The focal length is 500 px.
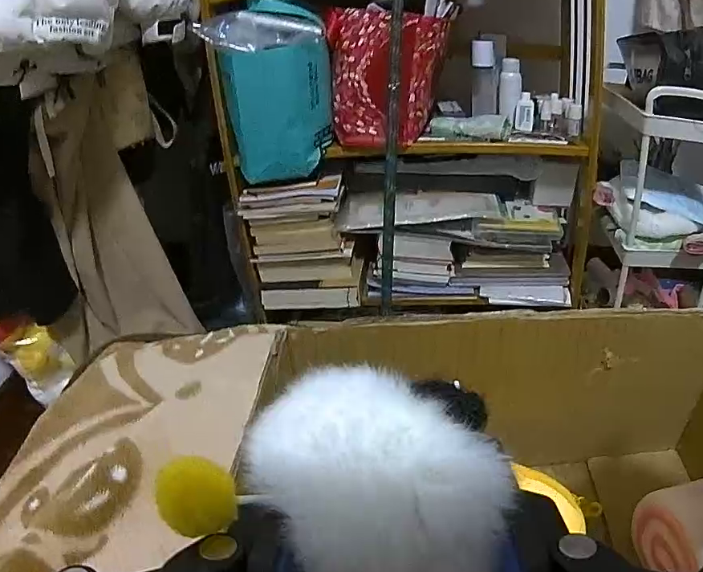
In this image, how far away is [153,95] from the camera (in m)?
0.907

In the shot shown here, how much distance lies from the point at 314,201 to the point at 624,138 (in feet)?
2.031

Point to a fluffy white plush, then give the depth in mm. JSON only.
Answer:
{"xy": [379, 493], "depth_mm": 79}

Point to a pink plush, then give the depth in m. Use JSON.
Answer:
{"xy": [700, 533], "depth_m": 0.158}

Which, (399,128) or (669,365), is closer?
(669,365)

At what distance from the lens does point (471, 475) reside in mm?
84

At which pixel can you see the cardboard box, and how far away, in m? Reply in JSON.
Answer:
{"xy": [483, 365], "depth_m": 0.236}

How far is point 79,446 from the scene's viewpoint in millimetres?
342

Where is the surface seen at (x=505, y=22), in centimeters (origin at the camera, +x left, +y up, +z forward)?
(-32.5, 59.0, 94.6)

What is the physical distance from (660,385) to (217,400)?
0.992 feet

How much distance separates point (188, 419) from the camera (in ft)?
1.122

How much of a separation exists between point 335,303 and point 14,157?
70.1 cm

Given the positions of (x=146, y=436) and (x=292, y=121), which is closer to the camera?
(x=146, y=436)

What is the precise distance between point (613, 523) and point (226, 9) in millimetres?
917

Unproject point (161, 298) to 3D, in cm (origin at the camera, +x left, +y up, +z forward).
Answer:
(38.9, -2.0, 96.4)

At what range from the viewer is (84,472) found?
30.7 cm

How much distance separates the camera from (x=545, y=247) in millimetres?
926

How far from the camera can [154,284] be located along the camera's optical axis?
948mm

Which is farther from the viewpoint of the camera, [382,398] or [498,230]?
[498,230]

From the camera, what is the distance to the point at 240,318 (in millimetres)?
1139
